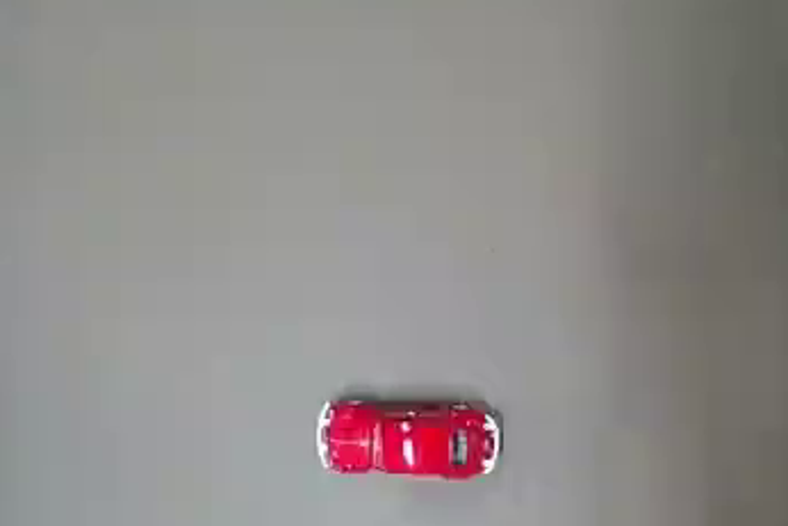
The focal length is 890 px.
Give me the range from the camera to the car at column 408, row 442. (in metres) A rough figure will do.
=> 0.56 m
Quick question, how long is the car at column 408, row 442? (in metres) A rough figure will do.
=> 0.12 m
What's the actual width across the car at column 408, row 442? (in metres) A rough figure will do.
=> 0.05 m
